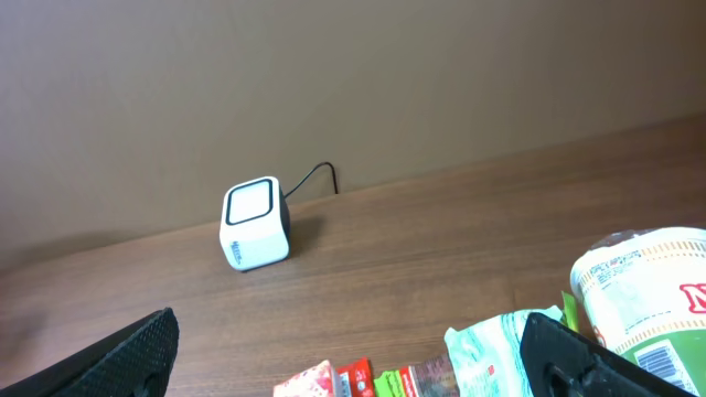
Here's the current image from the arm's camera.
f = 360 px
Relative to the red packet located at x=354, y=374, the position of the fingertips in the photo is higher.
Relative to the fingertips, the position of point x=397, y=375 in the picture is lower.
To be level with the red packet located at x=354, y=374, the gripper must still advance 0.14 m.
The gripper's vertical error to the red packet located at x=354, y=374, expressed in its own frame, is 0.19 m down.
